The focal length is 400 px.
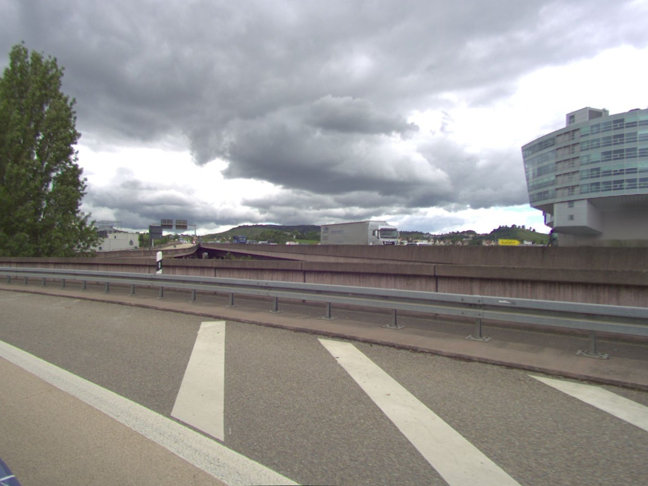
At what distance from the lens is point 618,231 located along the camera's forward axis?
32908 mm

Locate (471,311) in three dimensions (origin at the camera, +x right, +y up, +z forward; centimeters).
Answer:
(198, -90, 564)

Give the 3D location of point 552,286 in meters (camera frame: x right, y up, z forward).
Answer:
(3.38, -0.63, 6.27)

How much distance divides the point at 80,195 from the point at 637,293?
36.9m

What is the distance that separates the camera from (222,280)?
10.4 m

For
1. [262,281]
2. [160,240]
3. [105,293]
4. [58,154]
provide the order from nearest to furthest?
[262,281] → [105,293] → [58,154] → [160,240]

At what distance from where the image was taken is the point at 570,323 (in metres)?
4.94

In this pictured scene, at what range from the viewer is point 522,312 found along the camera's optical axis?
17.4ft

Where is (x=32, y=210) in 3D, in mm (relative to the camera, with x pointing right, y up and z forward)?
(-21439, 2317, 28205)

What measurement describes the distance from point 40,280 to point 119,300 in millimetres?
5873

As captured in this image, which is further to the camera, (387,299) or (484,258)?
(484,258)

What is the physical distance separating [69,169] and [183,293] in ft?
88.3

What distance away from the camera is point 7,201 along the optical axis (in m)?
27.5

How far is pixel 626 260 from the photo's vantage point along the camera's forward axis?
13303 mm

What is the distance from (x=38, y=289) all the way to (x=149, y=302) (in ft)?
20.3

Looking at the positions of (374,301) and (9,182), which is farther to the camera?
(9,182)

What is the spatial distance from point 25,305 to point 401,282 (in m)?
9.61

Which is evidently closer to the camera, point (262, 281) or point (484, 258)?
point (262, 281)

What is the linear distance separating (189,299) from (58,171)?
27759mm

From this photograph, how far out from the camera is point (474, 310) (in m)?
5.62

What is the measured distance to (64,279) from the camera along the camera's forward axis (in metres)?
12.2

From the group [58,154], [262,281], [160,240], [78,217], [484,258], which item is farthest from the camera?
[160,240]

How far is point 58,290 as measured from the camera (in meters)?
12.8
